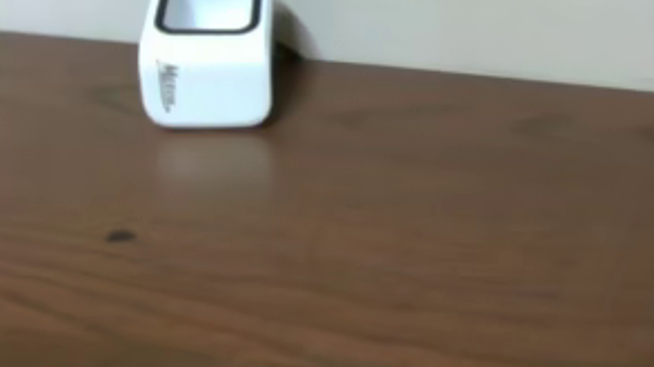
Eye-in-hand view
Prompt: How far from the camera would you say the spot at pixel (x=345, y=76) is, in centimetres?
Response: 59.4

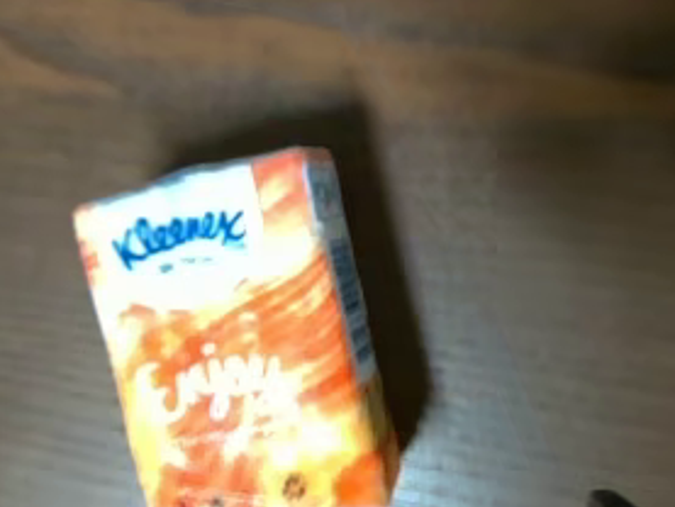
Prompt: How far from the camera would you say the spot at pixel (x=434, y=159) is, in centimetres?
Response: 17.2

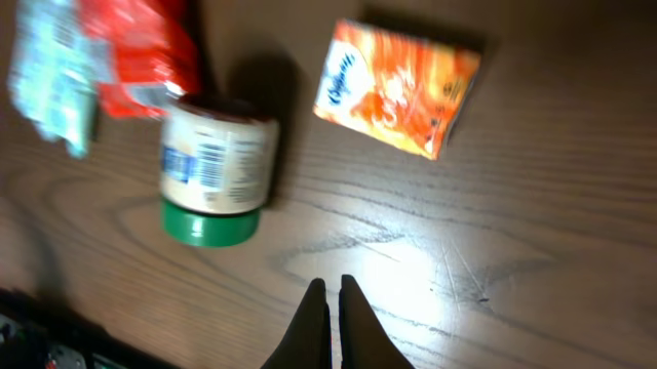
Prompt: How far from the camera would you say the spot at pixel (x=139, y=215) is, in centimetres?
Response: 31.8

